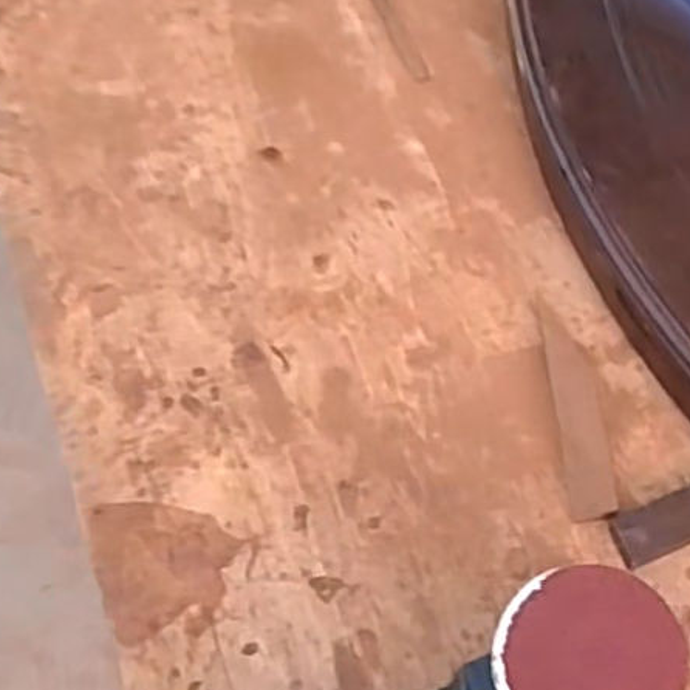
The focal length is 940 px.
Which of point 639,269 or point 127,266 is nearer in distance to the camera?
point 639,269

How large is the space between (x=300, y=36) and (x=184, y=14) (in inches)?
4.27

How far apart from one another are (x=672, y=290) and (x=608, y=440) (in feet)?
0.349

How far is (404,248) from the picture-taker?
0.721m

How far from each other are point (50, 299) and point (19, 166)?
13.9 cm

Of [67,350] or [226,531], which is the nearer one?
[226,531]

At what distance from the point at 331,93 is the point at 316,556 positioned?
1.318ft

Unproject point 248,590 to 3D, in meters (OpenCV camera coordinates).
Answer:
(-0.060, 0.155, 0.599)

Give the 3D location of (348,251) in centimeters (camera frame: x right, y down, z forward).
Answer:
(0.5, -6.9, 72.5)

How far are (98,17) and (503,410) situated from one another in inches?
20.66

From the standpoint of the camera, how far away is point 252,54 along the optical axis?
84.7cm

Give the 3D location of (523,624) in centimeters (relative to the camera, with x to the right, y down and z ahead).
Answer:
(9.0, 14.1, 46.1)

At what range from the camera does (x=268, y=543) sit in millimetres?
612

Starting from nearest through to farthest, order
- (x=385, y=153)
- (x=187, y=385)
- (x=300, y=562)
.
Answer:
(x=300, y=562)
(x=187, y=385)
(x=385, y=153)

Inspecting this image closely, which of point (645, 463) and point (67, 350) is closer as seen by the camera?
point (645, 463)

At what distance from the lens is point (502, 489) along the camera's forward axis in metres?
0.606

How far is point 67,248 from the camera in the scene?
75.9 centimetres

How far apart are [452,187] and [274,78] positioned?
0.192 metres

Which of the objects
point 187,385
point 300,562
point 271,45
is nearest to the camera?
point 300,562

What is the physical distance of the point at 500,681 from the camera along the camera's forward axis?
451mm

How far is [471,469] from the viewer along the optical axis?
0.618 m

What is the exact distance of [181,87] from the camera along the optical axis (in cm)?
83.7

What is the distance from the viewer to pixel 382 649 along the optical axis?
1.857 ft
